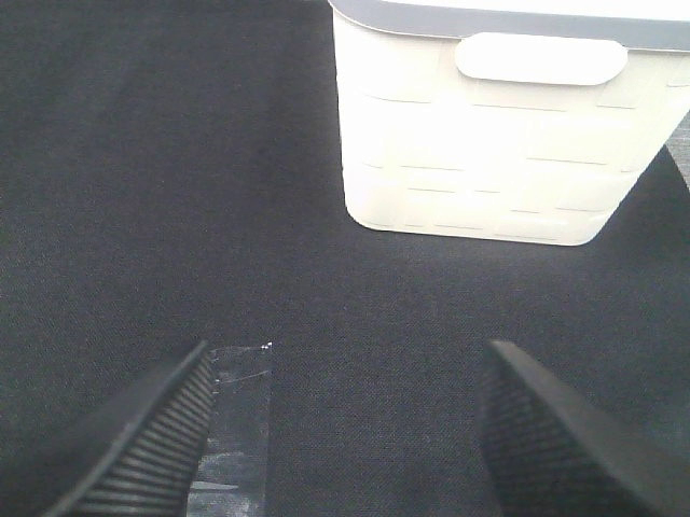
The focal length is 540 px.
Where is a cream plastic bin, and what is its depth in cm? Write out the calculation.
Position in the image: (485, 151)
Edge pixels: (340, 122), (679, 122)
Apparent size = 679 - 340 = 339 px
Physical size ~ 20.1 cm
Distance = focal length * physical size / apparent size = 540 * 20.1 / 339 = 32.0 cm
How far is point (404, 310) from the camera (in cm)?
40.8
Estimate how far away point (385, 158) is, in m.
0.365
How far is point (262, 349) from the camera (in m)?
0.384
